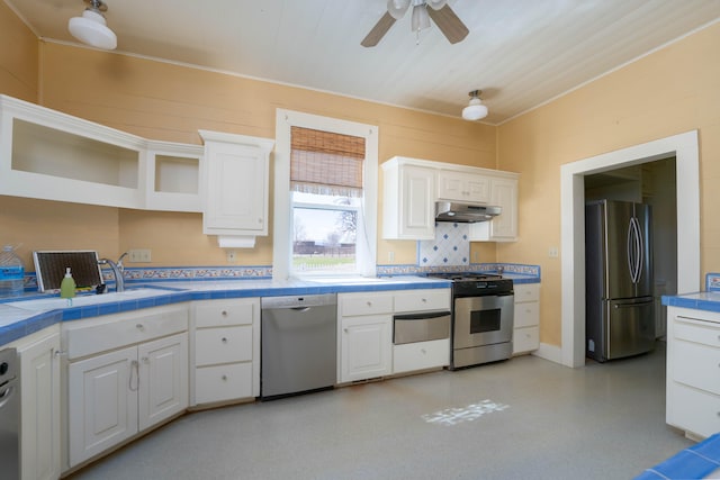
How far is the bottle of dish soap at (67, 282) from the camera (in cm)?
200.8
